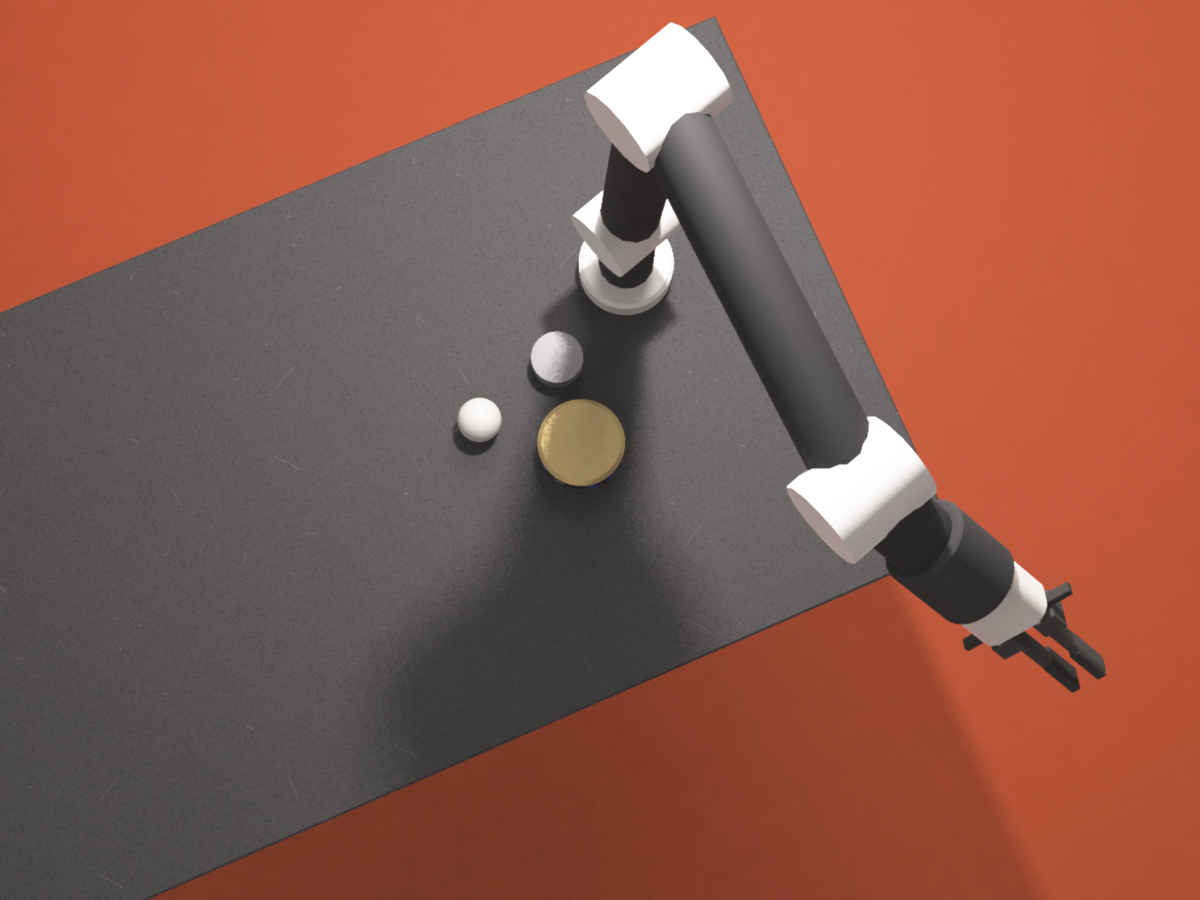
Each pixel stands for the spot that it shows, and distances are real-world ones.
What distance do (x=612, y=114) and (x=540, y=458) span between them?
0.592m

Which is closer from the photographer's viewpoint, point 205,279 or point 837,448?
point 837,448

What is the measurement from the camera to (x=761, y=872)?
2.623 m

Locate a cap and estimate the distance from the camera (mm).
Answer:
[557,359], 1863 mm

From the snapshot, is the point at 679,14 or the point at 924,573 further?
the point at 679,14

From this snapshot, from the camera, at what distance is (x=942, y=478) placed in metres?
2.704

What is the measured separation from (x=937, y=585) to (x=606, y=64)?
79.2cm

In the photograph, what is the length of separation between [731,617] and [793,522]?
0.366 ft

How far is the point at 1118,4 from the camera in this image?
280.9 centimetres

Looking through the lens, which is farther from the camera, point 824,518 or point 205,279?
point 205,279

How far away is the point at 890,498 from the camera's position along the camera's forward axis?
1.307 meters

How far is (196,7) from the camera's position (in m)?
2.805

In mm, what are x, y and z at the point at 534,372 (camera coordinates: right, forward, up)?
(-65, 1883, 77)

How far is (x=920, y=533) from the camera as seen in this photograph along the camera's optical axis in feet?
4.387

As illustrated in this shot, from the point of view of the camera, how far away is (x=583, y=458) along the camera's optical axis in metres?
1.840

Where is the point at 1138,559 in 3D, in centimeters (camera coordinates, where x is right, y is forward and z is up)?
(76.0, 268.8, -15.4)

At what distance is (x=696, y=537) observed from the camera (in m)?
1.865

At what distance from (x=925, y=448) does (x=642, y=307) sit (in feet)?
3.111

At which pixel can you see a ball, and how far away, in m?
(479, 419), 1.838 m
